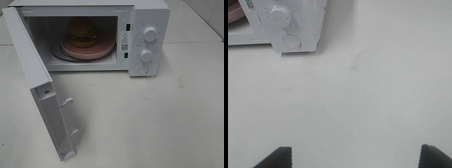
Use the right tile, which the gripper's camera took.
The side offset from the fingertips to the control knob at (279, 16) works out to 125 millimetres left.
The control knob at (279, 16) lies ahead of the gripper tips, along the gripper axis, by 352 millimetres.
